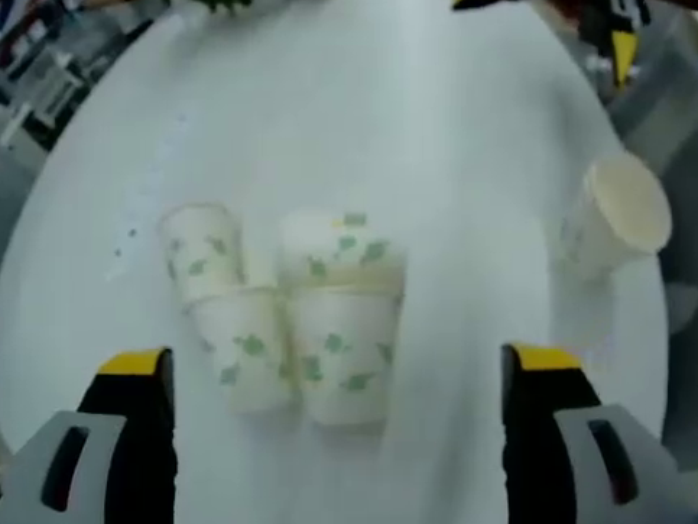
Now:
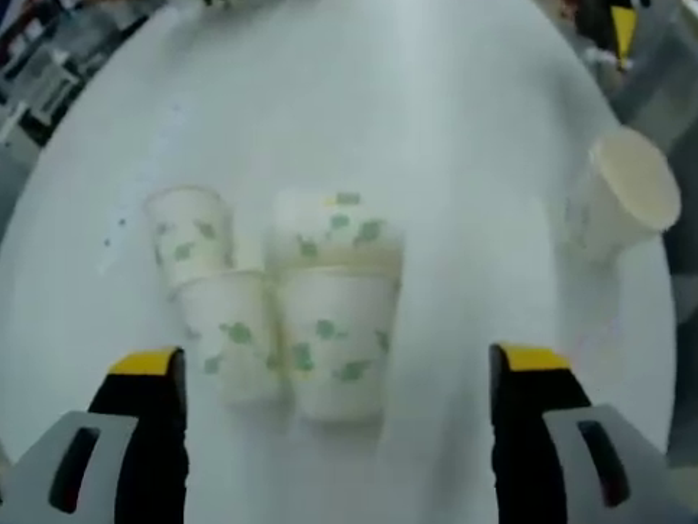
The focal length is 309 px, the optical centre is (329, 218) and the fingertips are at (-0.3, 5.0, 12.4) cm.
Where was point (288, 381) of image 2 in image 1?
[298, 389]
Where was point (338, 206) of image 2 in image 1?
[346, 227]
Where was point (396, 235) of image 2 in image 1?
[400, 252]
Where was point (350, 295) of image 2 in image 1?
[356, 312]
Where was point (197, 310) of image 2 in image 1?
[212, 325]
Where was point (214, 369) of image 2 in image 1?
[230, 380]
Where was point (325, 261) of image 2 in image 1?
[334, 280]
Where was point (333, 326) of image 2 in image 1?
[340, 340]
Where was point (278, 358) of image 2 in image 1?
[288, 367]
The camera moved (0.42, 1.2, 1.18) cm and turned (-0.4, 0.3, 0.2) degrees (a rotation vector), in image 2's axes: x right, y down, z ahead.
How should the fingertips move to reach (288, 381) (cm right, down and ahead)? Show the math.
Same point in image 1: (298, 389)
Lens distortion: too large to triangulate
Depth by eye ≈ 17.3 cm
Right of the camera ≈ -2.6 cm
Down from the camera ≈ 10.2 cm
Offset = (right, down, depth) − fingertips = (-2.6, 10.2, 17.3) − (-0.3, 5.0, 12.4) = (-2.3, 5.2, 4.9) cm
Between the fingers? no
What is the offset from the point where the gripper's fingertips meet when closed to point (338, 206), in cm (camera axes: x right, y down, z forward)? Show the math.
Same point in image 1: (346, 227)
Lens distortion: small
Without the rotation = (346, 227) rotated by (0.4, -0.3, -0.2) degrees = (344, 225)
Disparity in y = 225 − 206 = 19 px
Pixels from centre = 225 − 218 = 7 px
Depth = (focal length × move down − pixels from centre × move ahead) / disparity = (309 × 1.2 − 7 × 1.18) / 19 = (370.8 − 8.26) / 19 = 362.54 / 19 = 19.1 cm
Right of the camera = (x − centre x) × depth / focal length = (338 − 329) × 19.1 / 309 = 0.6 cm
Down from the camera = (y − centre y) × depth / focal length = (206 − 218) × 19.1 / 309 = -0.7 cm
Offset = (right, down, depth) − fingertips = (0.6, -0.7, 19.1) − (-0.3, 5.0, 12.4) = (0.9, -5.7, 6.7) cm
Between the fingers? no
